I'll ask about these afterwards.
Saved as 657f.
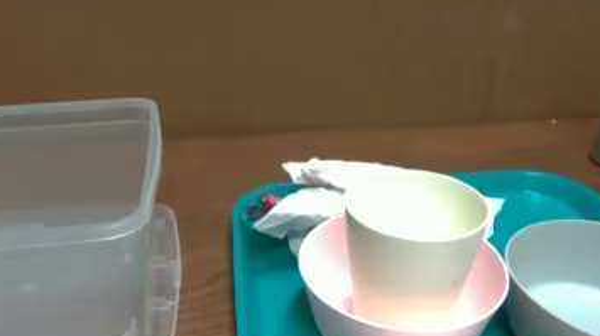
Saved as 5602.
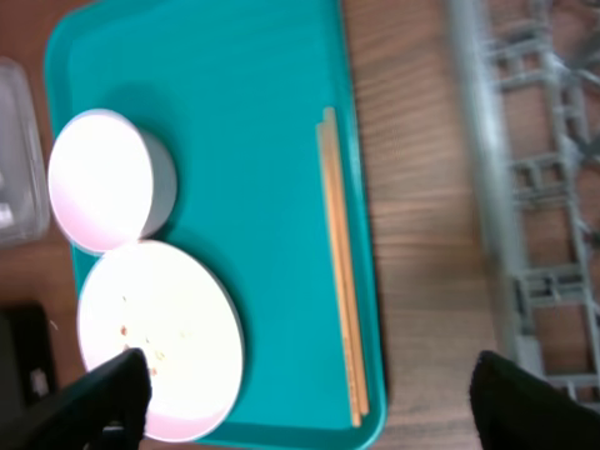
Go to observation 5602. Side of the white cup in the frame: left.
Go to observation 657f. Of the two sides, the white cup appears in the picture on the right.
